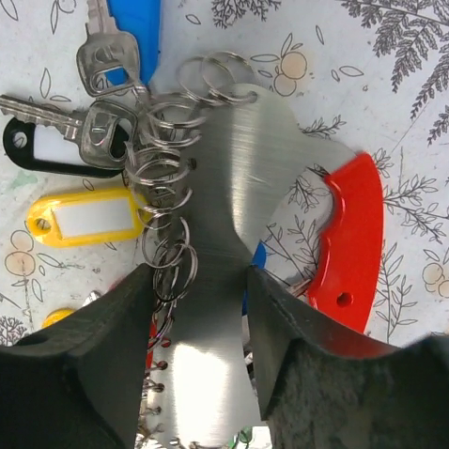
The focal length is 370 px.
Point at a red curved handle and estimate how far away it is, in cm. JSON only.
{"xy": [358, 233], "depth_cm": 14.8}
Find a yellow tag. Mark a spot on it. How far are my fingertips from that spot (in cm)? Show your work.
Where the fingertips would meet: at (199, 273), depth ~ 14.9 cm
Yellow tag: at (85, 217), depth ~ 14.7 cm
Forward = object depth - fingertip depth = 14.7 - 14.9 = -0.2 cm
Right of the fingertips ~ -4.5 cm
Down from the fingertips ~ -2.3 cm
Straight-line distance = sqrt(forward**2 + right**2 + down**2) = sqrt((-0.2)**2 + (-4.5)**2 + (-2.3)**2) = 5.1 cm
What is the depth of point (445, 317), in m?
0.161
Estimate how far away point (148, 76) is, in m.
0.135
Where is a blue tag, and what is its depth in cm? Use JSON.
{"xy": [134, 22], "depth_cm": 13.2}
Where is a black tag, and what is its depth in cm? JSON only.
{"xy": [53, 148], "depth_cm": 14.2}
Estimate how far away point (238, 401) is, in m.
0.154
